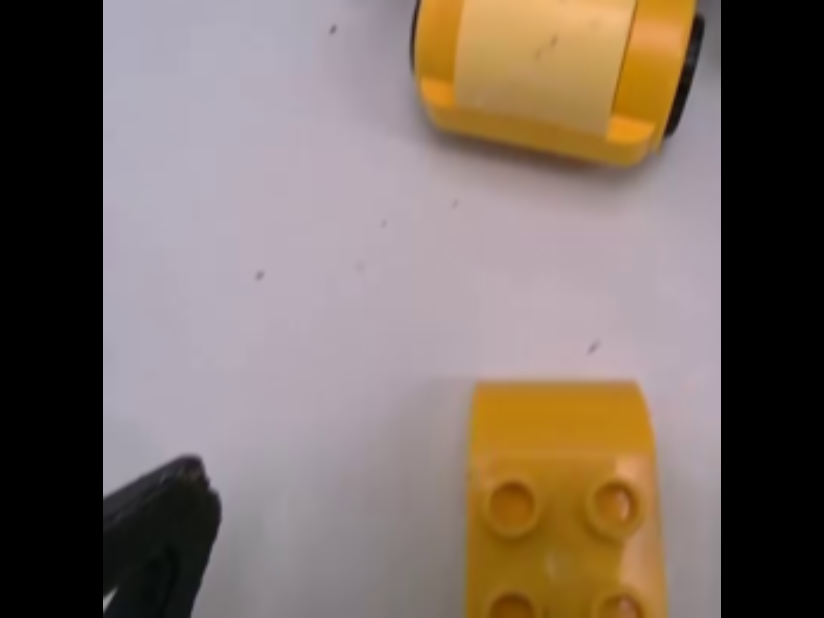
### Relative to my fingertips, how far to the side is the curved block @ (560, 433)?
right 0.010 metres

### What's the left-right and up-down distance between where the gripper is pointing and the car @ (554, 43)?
right 0.010 metres and up 0.062 metres

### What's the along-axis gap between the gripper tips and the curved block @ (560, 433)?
0.010 metres

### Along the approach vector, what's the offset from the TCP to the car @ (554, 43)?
0.053 metres

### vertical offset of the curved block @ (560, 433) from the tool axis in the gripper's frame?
up 0.004 metres

